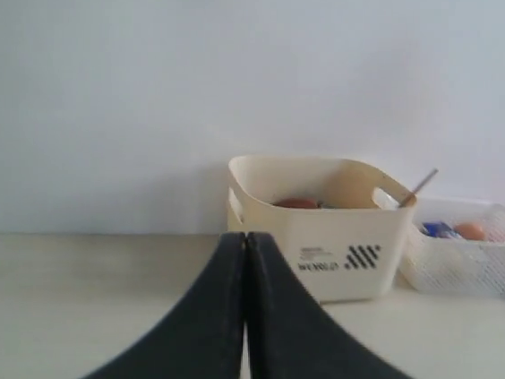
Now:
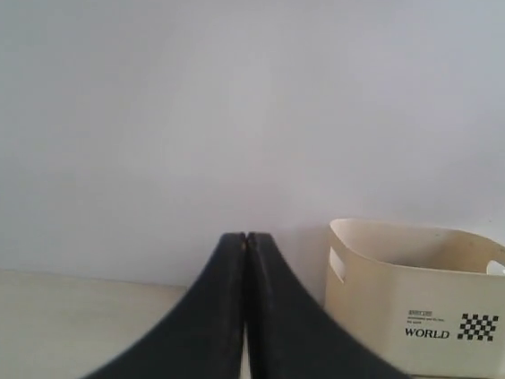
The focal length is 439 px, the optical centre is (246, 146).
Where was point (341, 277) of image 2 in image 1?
[240, 218]
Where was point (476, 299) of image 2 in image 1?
[361, 233]
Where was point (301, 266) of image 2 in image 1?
[202, 205]
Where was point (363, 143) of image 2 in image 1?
[262, 80]
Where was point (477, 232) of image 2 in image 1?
[367, 160]
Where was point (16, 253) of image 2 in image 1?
out of view
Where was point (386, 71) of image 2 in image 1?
[283, 2]
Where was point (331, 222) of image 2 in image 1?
[230, 162]
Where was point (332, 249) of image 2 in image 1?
[231, 189]
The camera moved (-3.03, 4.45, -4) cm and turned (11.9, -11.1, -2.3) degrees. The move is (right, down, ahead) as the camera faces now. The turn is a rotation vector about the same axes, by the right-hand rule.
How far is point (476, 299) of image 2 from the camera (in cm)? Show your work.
In image 1: (361, 233)
Lens distortion: small
Corrected for the turn = (361, 233) rotated by (-11.9, 11.1, 2.3) degrees = (464, 352)
Disparity in y = 352 - 299 = 53 px
Pixels from centre = 352 - 146 = 206 px
Depth = (focal length · move down - pixels from centre · move ahead) / disparity = (439 · 4.45 - 206 · (-4)) / 53 = (1953.55 - (-824)) / 53 = 2777.55 / 53 = 52.4 cm
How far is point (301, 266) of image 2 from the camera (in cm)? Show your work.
In image 1: (202, 205)
Lens distortion: small
Corrected for the turn = (202, 205) rotated by (-11.9, 11.1, 2.3) degrees = (283, 302)
Disparity in y = 302 - 266 = 36 px
Pixels from centre = 302 - 146 = 156 px
Depth = (focal length · move down - pixels from centre · move ahead) / disparity = (439 · 4.45 - 156 · (-4)) / 36 = (1953.55 - (-624)) / 36 = 2577.55 / 36 = 71.6 cm
